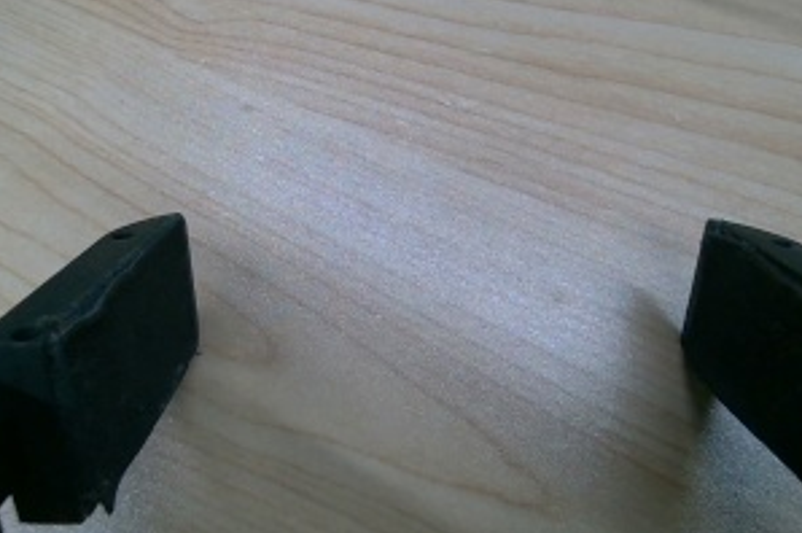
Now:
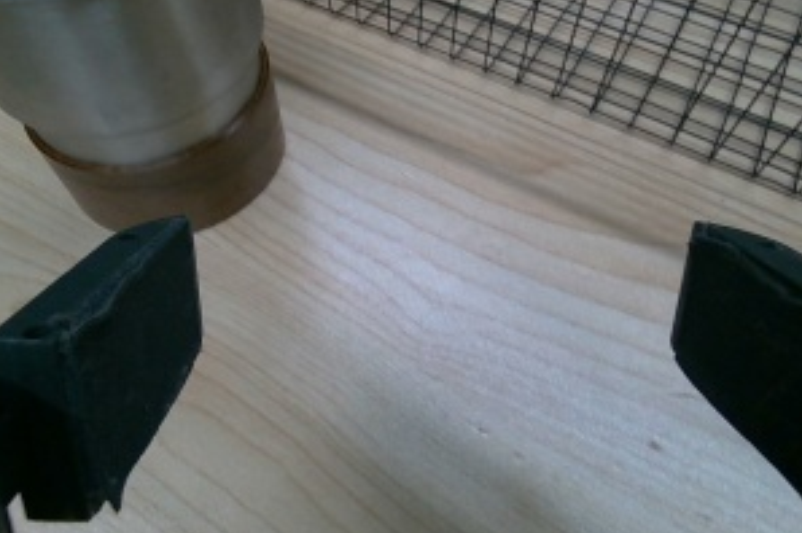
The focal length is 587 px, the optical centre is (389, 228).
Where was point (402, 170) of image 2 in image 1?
out of view
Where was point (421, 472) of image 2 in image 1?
[174, 152]
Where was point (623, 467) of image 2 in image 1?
[405, 124]
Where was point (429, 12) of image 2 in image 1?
out of view
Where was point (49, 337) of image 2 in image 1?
on the gripper
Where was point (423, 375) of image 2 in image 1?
[186, 63]
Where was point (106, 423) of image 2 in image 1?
on the gripper
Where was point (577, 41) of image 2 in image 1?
out of view
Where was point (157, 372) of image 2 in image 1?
on the gripper
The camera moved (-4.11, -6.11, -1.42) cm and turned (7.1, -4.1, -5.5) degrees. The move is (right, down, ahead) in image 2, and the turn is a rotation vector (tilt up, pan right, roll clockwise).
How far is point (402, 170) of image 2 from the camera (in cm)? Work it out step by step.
In image 1: out of view, so can't triangulate
Depth ≈ 18.5 cm
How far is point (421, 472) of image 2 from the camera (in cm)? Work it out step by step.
In image 1: (174, 152)
Lens distortion: small
With the camera's turn undone = (174, 152) rotated by (-7.1, 4.1, 5.5) degrees = (227, 208)
Shift in y = 208 − 472 = -264 px
Pixels from centre = 208 − 228 = -20 px
Depth = (focal length × move down − pixels from centre × move ahead) ÷ shift = (587 × (-6.11) − (-20) × (-1.42)) ÷ (-264) = (-3586.57 − 28.4) ÷ (-264) = -3614.97 ÷ (-264) = 13.7 cm
